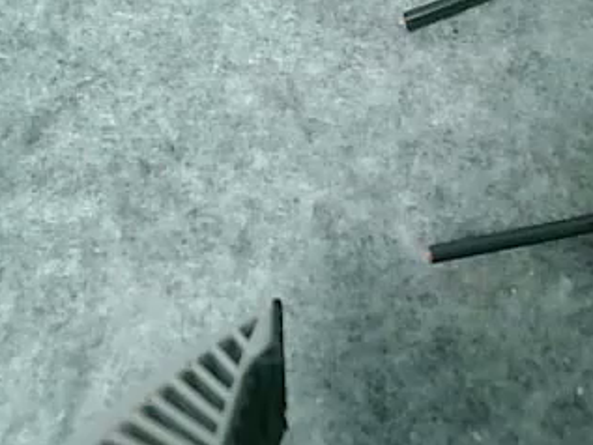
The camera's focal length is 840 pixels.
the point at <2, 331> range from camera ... 162 mm.
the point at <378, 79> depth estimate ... 166 mm.
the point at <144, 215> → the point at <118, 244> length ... 7 mm.
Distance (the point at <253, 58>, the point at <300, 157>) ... 23 mm.
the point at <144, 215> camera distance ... 165 mm.
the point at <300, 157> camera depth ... 164 mm.
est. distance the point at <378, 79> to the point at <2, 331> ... 85 mm.
